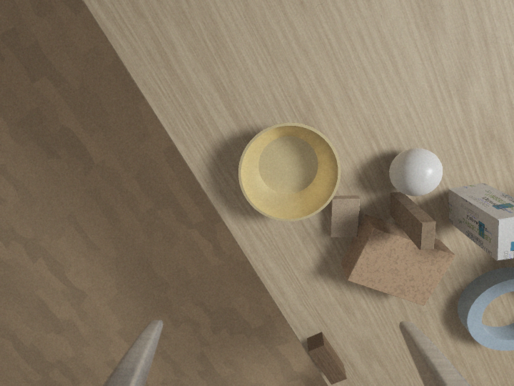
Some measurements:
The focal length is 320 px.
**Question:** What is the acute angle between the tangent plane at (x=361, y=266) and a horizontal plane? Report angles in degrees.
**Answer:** 0°.

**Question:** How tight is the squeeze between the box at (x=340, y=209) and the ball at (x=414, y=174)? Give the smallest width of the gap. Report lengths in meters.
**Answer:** 0.04 m.

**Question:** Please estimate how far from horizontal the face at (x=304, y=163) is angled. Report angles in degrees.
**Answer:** 0°.

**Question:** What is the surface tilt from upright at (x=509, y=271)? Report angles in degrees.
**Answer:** 0°.

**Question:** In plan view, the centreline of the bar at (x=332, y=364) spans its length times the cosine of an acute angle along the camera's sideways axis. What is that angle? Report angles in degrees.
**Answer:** 58°.

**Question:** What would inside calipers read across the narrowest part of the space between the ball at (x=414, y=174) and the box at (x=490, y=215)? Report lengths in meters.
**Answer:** 0.03 m.

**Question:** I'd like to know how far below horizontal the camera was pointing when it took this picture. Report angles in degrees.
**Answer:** 71°.

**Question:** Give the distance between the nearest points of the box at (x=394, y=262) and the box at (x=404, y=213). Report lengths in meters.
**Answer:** 0.01 m.

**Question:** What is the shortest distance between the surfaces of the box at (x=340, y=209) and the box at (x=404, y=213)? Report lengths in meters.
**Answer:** 0.04 m.

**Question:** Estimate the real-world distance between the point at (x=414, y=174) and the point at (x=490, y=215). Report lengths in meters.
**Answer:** 0.08 m.

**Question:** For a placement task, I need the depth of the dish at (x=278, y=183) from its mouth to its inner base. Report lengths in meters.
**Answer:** 0.04 m.

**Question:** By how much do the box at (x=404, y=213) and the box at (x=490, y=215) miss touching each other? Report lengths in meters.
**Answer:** 0.05 m.

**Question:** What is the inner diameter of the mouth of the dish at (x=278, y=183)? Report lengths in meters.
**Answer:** 0.10 m.

